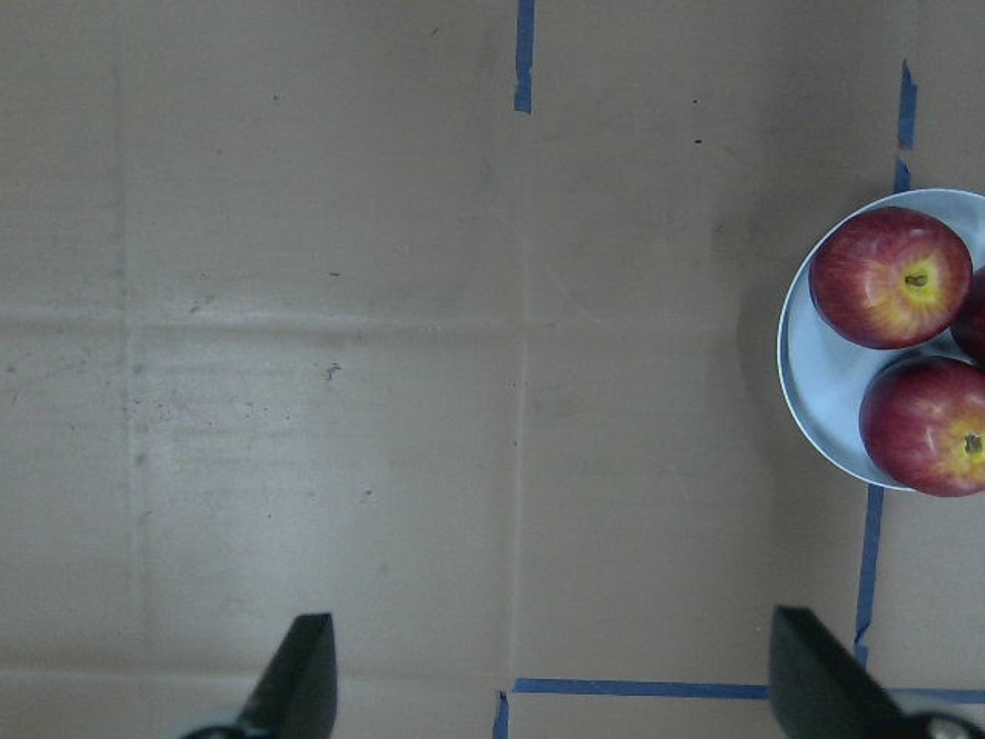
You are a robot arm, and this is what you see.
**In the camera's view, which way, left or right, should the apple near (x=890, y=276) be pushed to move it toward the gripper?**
left

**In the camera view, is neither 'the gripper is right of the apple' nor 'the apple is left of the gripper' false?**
no

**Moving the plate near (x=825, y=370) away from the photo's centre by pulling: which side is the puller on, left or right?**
right

